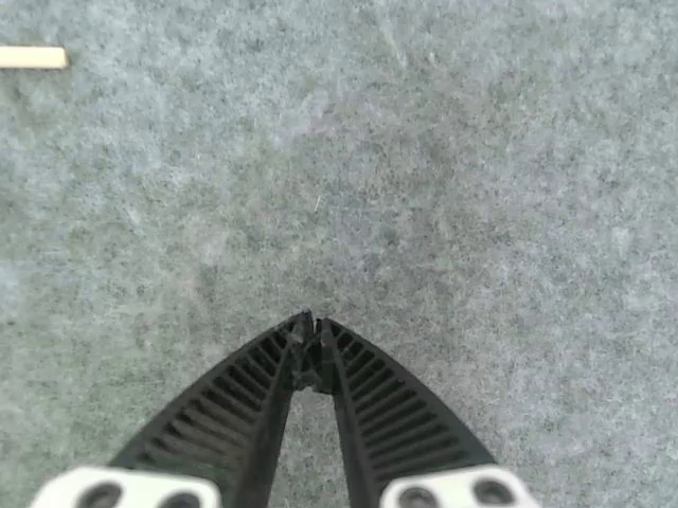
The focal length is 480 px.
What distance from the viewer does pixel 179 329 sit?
5.58 inches

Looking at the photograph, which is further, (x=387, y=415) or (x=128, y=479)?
(x=387, y=415)

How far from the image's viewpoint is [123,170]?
0.472 feet

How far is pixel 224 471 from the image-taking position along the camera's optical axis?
0.08 meters

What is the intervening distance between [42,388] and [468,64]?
17.2 centimetres

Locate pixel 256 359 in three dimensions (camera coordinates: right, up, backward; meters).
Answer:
(-0.022, -0.025, -0.114)

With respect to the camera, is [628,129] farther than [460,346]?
Yes

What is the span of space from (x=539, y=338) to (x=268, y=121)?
11.9 cm

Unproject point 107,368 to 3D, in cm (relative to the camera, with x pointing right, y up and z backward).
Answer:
(-6.9, -3.2, -13.6)

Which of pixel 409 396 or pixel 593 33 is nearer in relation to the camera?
pixel 409 396

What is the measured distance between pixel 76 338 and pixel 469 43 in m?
0.16

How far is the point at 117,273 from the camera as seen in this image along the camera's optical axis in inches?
5.50

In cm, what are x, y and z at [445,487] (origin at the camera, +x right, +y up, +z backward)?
(1.5, -3.7, -7.7)

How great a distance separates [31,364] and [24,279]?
2.4 centimetres

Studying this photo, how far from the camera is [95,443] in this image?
0.13 metres

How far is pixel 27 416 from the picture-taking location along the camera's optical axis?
13.0cm

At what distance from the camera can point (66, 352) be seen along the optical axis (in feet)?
0.44

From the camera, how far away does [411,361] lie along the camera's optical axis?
0.514 feet

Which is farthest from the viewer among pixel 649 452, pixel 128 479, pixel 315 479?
pixel 649 452

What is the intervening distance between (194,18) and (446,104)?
0.09 metres

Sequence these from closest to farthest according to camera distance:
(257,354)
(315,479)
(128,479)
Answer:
1. (128,479)
2. (257,354)
3. (315,479)

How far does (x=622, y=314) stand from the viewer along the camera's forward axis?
0.18 metres

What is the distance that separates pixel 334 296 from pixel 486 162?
74 millimetres
